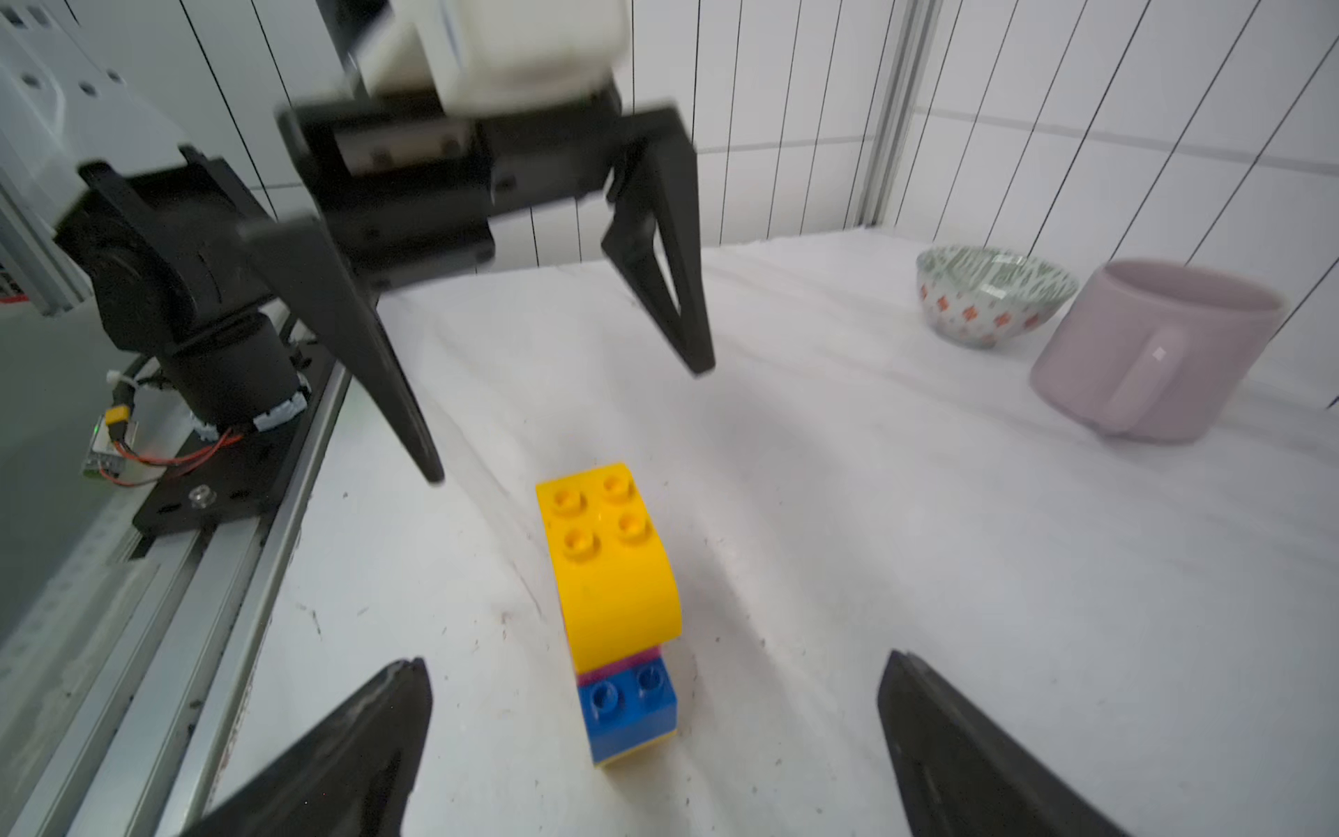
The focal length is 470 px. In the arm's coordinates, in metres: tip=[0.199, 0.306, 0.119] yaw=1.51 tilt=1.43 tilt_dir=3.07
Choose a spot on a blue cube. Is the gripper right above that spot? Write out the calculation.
Blue cube: pixel (629, 713)
Spot straight below the gripper: below the picture
Offset right in the picture ≈ -0.006 m
Offset up in the picture ≈ 0.029 m
Picture right, in the arm's axes = (cos(yaw), sin(yaw)) = (cos(1.51), sin(1.51)) = (0.061, 0.998)
Picture up, in the arm's axes = (-sin(yaw), cos(yaw)) = (-0.998, 0.061)
Move = offset right * picture right + offset up * picture up = -0.006 * (0.061, 0.998) + 0.029 * (-0.998, 0.061) = (-0.029, -0.004) m
New position = tip + move = (0.199, 0.306) + (-0.029, -0.004) = (0.170, 0.302) m
Length of the move = sqrt((-0.029)^2 + (-0.004)^2) = 0.029 m
Lined up (within 0.02 m)? 0.029 >= 0.02, so no
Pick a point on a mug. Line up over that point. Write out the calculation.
Mug: pixel (1152, 347)
Spot straight below the gripper: below the picture
Offset right in the picture ≈ 0.291 m
Offset up in the picture ≈ 0.199 m
Picture right, in the arm's axes = (cos(yaw), sin(yaw)) = (cos(1.51), sin(1.51)) = (0.061, 0.998)
Picture up, in the arm's axes = (-sin(yaw), cos(yaw)) = (-0.998, 0.061)
Move = offset right * picture right + offset up * picture up = 0.291 * (0.061, 0.998) + 0.199 * (-0.998, 0.061) = (-0.181, 0.303) m
New position = tip + move = (0.199, 0.306) + (-0.181, 0.303) = (0.018, 0.609) m
Length of the move = sqrt((-0.181)^2 + 0.303^2) = 0.353 m
Already lined up (within 0.02 m)? 0.353 >= 0.02, so no
